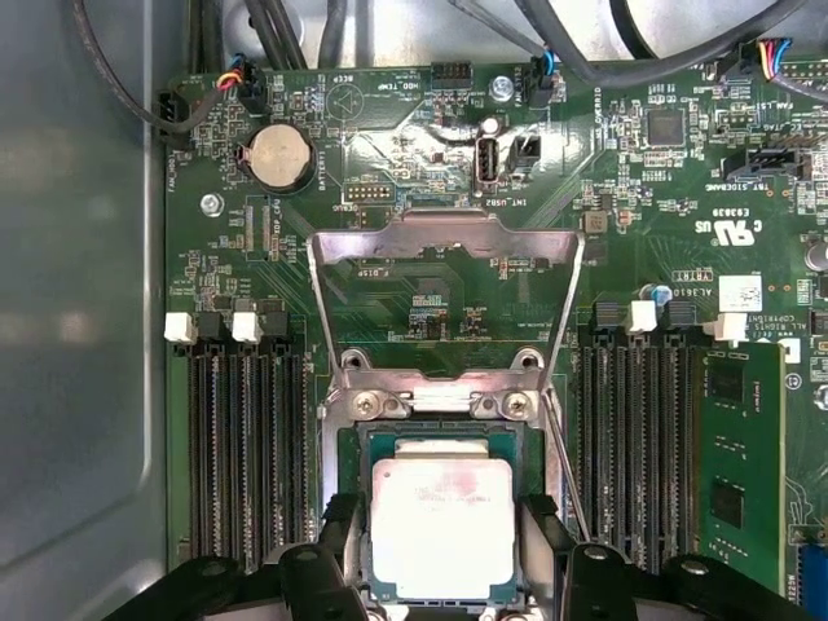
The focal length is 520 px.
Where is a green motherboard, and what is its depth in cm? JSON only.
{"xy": [688, 177], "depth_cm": 16.1}
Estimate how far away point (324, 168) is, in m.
0.167
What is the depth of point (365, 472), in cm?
16.1
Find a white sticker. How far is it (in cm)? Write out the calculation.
Location: (740, 291)
Edge pixels: (719, 293), (761, 293)
Size in the image = 761 - 719 = 42 px
Real size ≈ 1.3 cm
Depth = focal length · real size / size in the image = 520 · 1.3 / 42 = 16.1 cm
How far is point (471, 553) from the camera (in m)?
0.156
